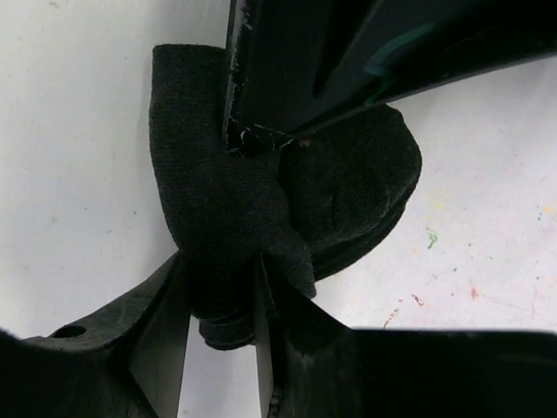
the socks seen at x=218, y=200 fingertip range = 33 mm.
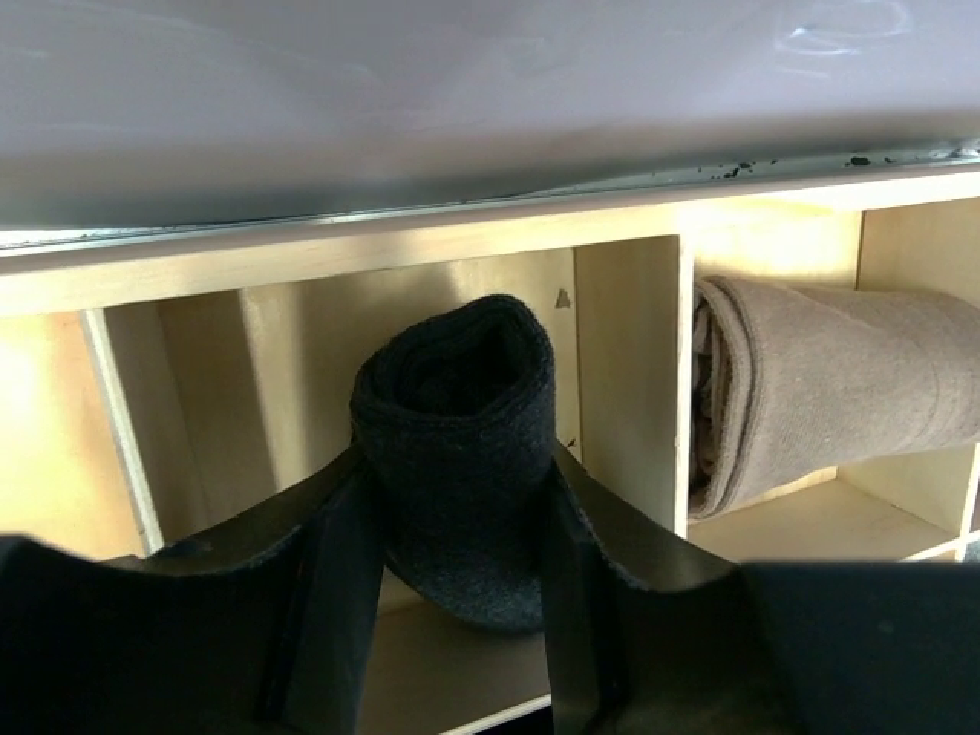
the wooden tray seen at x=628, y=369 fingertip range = 45 mm.
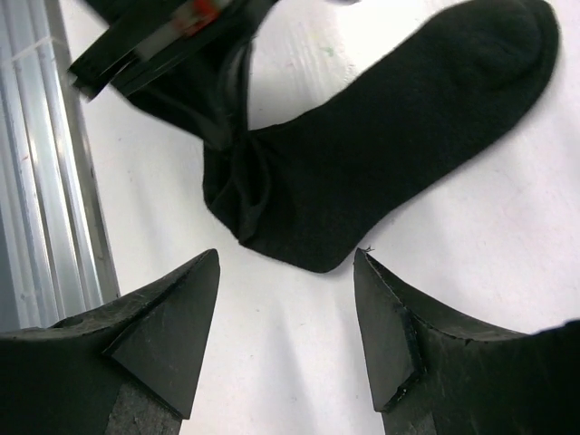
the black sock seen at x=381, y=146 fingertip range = 117 mm.
